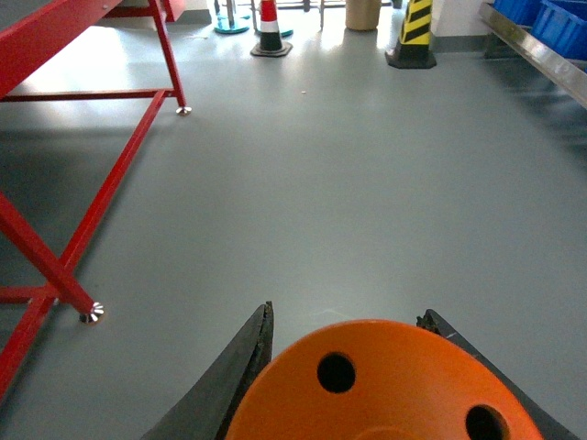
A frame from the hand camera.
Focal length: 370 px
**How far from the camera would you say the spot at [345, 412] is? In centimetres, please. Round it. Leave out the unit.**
7

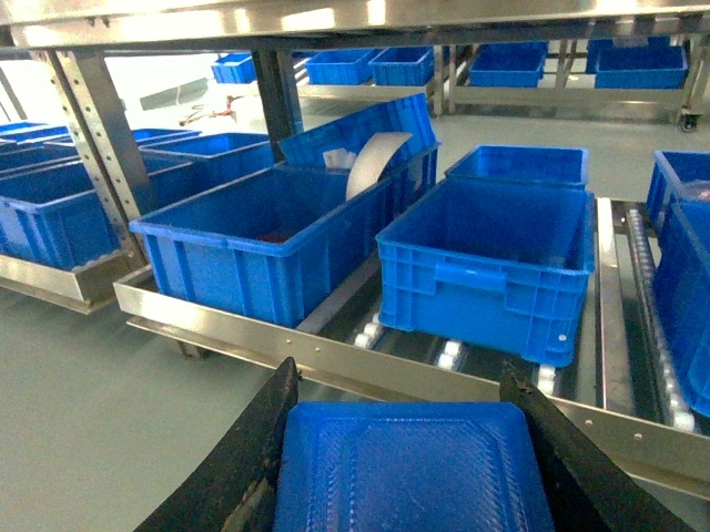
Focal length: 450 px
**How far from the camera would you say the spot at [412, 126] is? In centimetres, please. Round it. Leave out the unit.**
128

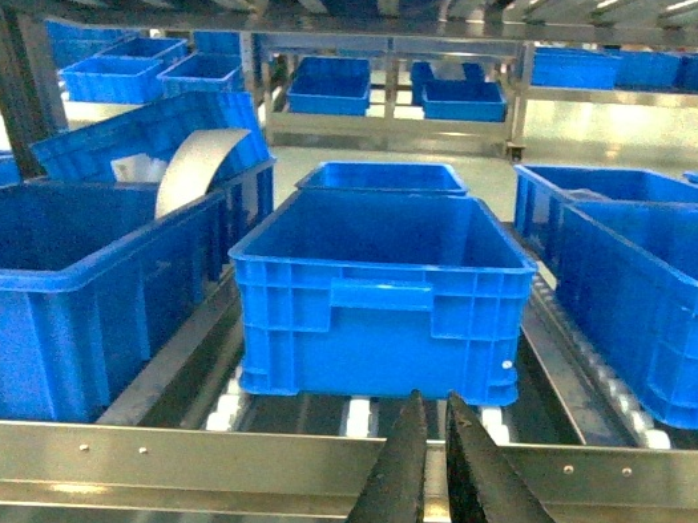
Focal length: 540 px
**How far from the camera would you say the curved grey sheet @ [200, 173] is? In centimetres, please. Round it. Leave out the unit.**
89

